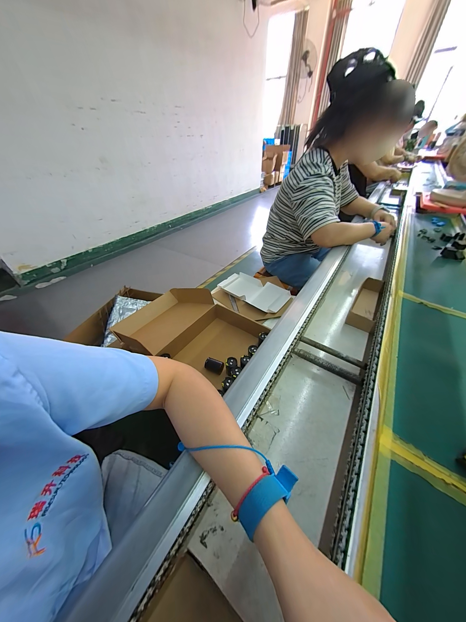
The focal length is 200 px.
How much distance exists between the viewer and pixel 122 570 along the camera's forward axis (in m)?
0.185

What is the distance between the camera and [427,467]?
0.783 feet

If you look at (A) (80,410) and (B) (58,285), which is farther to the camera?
(B) (58,285)

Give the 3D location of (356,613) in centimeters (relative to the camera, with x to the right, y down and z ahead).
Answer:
(7.9, 19.3, 12.6)

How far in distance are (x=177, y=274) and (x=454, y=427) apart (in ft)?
7.910

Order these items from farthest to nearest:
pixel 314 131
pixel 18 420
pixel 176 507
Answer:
pixel 314 131
pixel 176 507
pixel 18 420

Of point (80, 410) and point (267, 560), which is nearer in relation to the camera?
point (267, 560)

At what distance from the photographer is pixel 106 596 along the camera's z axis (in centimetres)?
17.5

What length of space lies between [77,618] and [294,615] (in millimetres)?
188

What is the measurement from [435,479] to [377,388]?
0.374ft

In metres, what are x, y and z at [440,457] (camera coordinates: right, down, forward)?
(0.267, 0.188, 0.255)

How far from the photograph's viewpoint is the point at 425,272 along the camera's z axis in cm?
63.3

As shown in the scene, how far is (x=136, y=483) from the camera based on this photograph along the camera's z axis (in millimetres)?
353

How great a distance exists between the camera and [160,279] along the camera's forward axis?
240.6 centimetres

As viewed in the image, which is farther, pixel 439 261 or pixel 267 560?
pixel 439 261

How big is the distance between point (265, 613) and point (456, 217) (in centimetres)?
145.4

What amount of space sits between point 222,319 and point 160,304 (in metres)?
0.289

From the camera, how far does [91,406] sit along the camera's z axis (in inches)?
7.77

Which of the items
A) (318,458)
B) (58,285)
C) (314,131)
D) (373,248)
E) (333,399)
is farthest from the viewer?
(58,285)

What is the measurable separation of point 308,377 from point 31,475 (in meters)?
0.450

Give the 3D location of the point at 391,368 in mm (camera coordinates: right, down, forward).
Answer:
(268, 97, 334)

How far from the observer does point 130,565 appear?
0.187m

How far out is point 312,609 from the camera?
0.407ft
